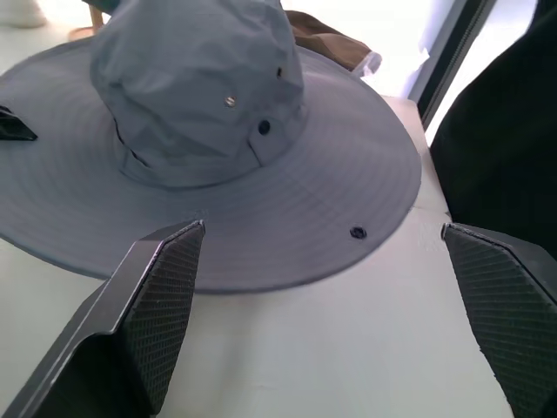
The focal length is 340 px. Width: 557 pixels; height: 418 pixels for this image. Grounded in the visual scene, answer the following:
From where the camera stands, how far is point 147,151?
163 millimetres

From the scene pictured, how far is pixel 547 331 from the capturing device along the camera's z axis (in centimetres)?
6.2

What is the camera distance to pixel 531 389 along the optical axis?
6.7 centimetres

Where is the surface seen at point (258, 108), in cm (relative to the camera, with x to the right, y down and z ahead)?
(-0.8, -5.0, 17.0)

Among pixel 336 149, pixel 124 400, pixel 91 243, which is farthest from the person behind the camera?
pixel 336 149

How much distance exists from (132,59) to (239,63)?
46mm

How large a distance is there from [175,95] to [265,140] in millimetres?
51

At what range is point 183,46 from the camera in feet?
0.472

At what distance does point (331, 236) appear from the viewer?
14.7cm

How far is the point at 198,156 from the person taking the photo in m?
0.164

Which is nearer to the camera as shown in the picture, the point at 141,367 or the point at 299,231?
the point at 141,367

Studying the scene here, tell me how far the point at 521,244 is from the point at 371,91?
0.604 feet

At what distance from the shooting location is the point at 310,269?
13.2 cm

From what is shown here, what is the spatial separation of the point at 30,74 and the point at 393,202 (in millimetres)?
217

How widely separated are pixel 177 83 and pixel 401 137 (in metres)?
0.129

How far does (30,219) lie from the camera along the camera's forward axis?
137 millimetres

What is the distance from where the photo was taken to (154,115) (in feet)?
0.496

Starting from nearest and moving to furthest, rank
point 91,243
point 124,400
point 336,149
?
point 124,400, point 91,243, point 336,149

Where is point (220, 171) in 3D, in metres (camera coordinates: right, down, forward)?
(-0.026, -0.019, 0.171)

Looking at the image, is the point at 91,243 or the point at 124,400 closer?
the point at 124,400

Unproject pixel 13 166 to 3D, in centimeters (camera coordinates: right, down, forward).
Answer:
(-12.0, -1.9, 15.6)

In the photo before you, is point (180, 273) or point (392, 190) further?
point (392, 190)

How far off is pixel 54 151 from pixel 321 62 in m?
0.189
